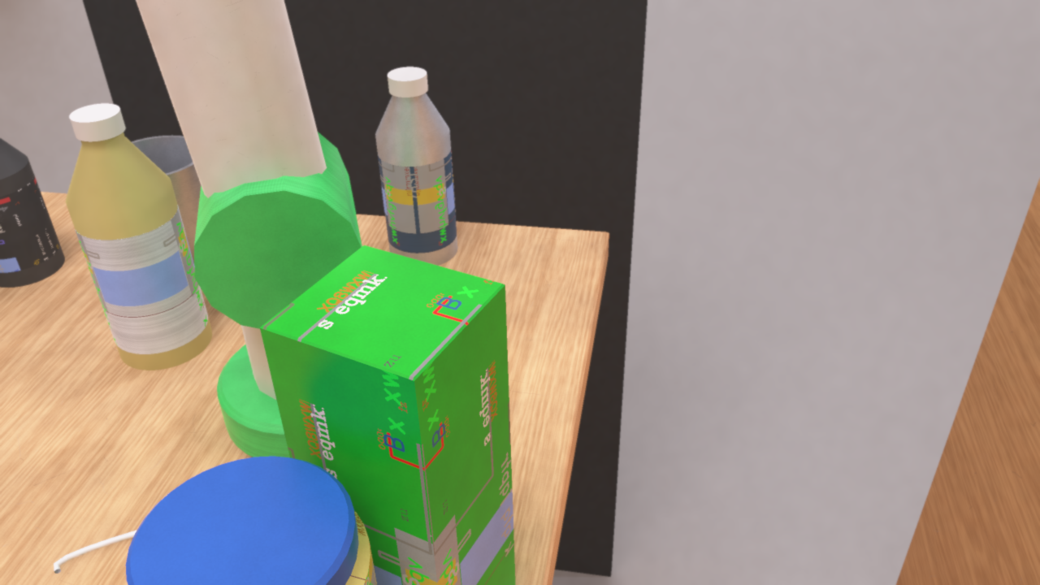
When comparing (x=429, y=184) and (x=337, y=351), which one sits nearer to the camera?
(x=337, y=351)

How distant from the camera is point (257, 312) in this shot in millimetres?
489

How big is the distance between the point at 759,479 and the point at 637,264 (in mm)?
797

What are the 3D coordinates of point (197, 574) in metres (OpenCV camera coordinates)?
(-0.110, 0.097, 0.299)

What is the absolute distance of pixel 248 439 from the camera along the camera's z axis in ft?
1.79

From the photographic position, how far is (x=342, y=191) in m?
0.50

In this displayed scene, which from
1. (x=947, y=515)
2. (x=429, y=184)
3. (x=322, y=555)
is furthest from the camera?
(x=947, y=515)

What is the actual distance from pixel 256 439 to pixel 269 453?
0.01 m

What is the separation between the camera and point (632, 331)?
210.5 centimetres

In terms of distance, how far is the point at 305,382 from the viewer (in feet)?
1.10

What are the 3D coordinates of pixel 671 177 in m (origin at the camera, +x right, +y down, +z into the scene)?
(0.479, -0.364, 2.766)

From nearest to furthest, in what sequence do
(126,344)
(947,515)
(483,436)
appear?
1. (483,436)
2. (126,344)
3. (947,515)

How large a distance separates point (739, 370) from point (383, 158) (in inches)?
57.11

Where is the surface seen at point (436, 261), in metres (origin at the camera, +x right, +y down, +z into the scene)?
(-0.070, -0.026, 0.739)

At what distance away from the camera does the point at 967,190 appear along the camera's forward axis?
265.9cm

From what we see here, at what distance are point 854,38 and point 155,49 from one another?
3.89 metres

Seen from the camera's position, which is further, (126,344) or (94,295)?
(94,295)

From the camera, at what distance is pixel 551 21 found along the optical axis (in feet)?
3.26

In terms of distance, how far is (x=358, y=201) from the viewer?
1177 millimetres

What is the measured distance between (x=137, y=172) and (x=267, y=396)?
6.70 inches

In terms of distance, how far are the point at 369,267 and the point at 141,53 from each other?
0.90 metres

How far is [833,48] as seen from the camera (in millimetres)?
3721
